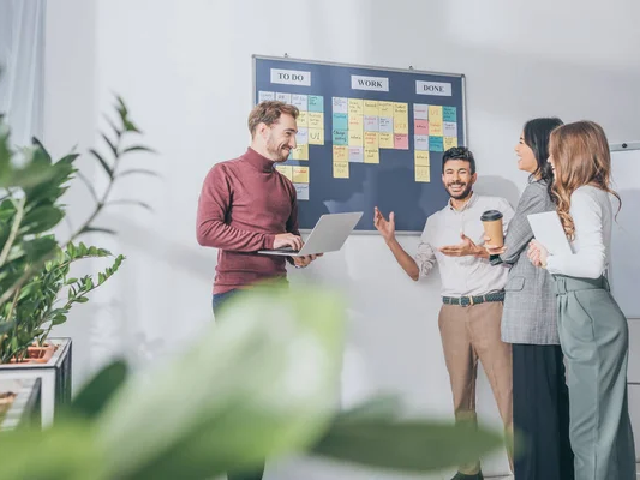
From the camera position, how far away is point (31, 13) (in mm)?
2655

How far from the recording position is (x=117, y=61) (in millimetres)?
2811

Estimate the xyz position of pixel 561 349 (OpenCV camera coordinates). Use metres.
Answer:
(1.01, 0.46, 2.74)

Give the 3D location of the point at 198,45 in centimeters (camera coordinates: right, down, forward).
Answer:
(-54, -88, 293)

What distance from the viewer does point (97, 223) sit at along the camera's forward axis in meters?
2.76

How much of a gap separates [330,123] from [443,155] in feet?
1.93

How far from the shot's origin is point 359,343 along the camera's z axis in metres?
3.07

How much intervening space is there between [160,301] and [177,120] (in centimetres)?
80

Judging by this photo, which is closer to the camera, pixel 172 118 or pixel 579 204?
pixel 579 204

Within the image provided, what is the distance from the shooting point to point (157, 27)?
287 centimetres

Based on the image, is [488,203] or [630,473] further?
[488,203]

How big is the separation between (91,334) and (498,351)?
178 centimetres

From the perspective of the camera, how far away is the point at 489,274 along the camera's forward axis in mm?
3070

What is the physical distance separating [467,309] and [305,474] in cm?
107

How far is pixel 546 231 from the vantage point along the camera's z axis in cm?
245

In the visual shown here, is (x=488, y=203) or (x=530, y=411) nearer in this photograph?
(x=530, y=411)

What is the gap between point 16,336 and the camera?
3.87 feet

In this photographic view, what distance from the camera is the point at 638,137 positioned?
3723 mm

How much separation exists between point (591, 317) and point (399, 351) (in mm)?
997

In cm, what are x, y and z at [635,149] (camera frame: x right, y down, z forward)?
(166, -48, 345)

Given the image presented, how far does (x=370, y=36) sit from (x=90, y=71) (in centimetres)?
134
